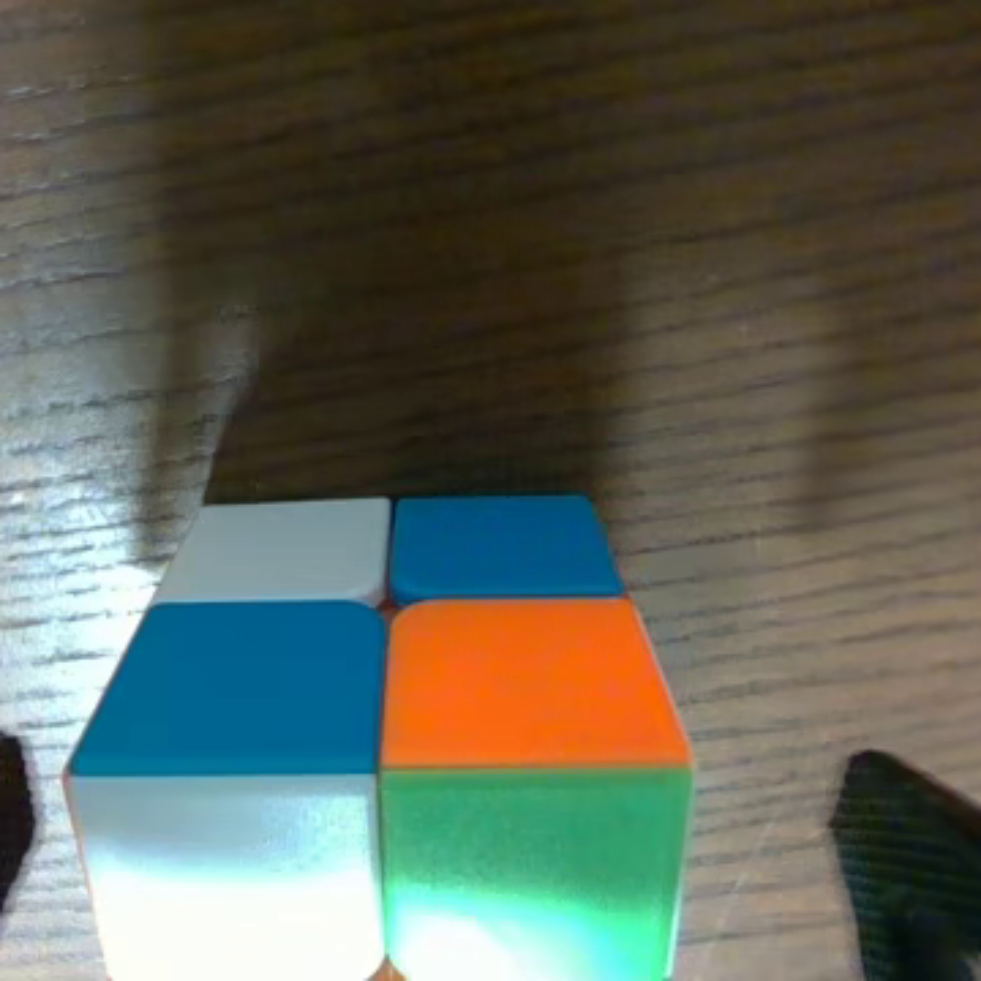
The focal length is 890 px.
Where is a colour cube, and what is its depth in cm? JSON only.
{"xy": [363, 791], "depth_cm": 6.8}
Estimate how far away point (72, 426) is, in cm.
11.0
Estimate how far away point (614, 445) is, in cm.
11.0
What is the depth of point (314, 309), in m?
0.104
